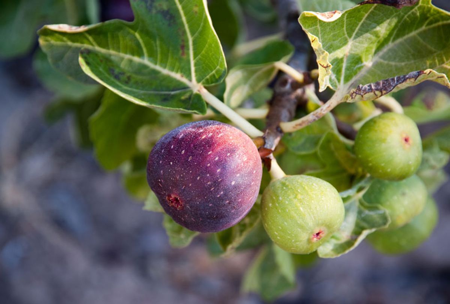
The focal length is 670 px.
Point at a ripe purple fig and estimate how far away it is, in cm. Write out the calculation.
Position in the image: (205, 175)
Opposite edges: (150, 153), (257, 195)
Apparent span = √((257 − 150)² + (195 − 153)²) = 115 px
Real span ≈ 4.7 cm
Depth = focal length × real span / apparent span = 670 × 4.7 / 115 = 27.4 cm
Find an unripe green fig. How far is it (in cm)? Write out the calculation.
Position in the image: (300, 212)
Opposite edges: (261, 213), (344, 212)
Apparent span = √((344 − 261)² + (213 − 212)²) = 83 px
Real span ≈ 3.5 cm
Depth = focal length × real span / apparent span = 670 × 3.5 / 83 = 28.3 cm
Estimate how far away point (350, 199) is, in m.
0.32
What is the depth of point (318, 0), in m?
0.32
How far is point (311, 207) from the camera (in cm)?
27.7
